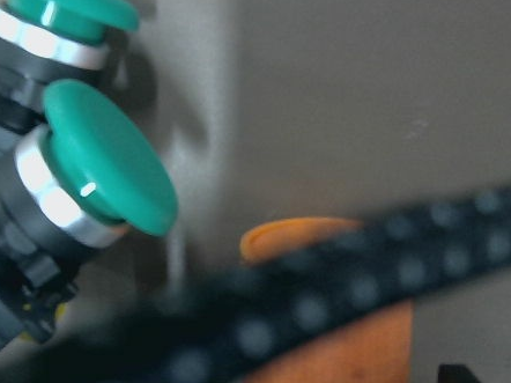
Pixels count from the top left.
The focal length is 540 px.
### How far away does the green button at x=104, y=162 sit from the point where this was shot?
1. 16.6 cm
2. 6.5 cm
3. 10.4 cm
3

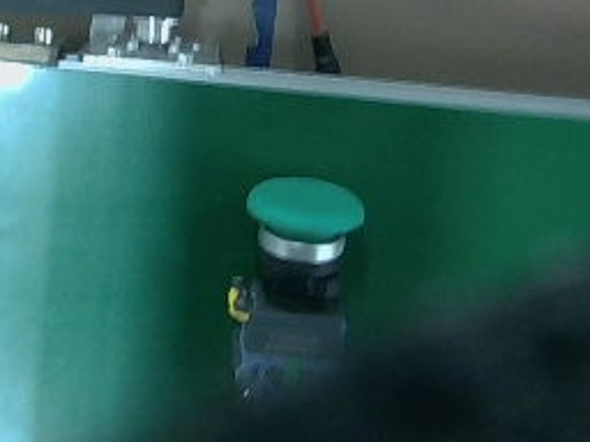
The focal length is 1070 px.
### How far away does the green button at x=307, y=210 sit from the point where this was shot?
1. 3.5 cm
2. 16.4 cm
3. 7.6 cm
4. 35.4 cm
4

